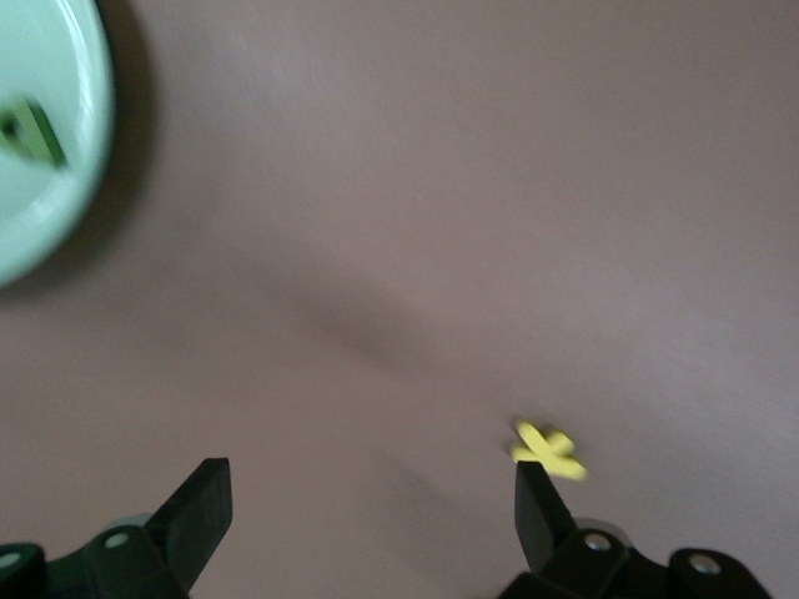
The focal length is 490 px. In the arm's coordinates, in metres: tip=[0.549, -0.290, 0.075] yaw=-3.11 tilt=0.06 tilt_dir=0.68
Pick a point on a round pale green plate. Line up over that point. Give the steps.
Round pale green plate: at (54, 49)
Going straight down, the gripper lands at: (390, 407)
Offset right in the picture ≈ -0.154 m
Offset up in the picture ≈ 0.175 m
Picture right, in the arm's axes = (cos(yaw), sin(yaw)) = (cos(-3.11), sin(-3.11)) = (-1.000, -0.032)
Picture up, in the arm's axes = (-sin(yaw), cos(yaw)) = (0.032, -1.000)
Move = offset right * picture right + offset up * picture up = -0.154 * (-1.000, -0.032) + 0.175 * (0.032, -1.000) = (0.160, -0.170) m
New position = tip + move = (0.549, -0.290) + (0.160, -0.170) = (0.709, -0.460) m
Distance to move = sqrt(0.160^2 + (-0.170)^2) = 0.233 m
Lined up to begin with (within 0.02 m)? 0.233 >= 0.02, so no
